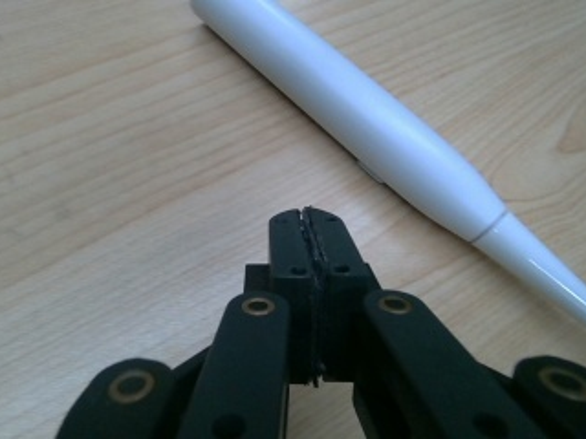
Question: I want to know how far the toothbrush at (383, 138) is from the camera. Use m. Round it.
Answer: 0.15

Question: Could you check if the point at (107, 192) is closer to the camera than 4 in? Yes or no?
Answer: No.

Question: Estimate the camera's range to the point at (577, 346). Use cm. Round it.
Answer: 14

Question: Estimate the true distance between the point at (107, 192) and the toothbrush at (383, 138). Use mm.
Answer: 101

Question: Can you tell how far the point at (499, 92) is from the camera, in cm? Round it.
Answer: 19

